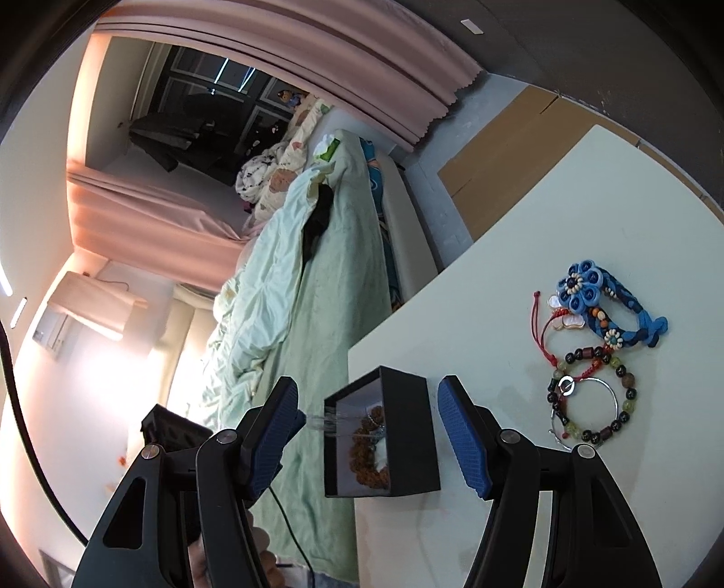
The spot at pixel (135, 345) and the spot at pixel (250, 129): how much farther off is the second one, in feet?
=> Around 1.1 feet.
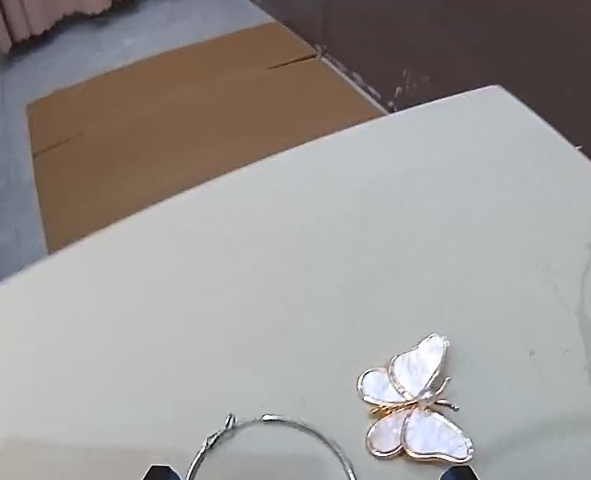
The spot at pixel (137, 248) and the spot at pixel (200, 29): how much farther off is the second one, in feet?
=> Around 3.5 feet.
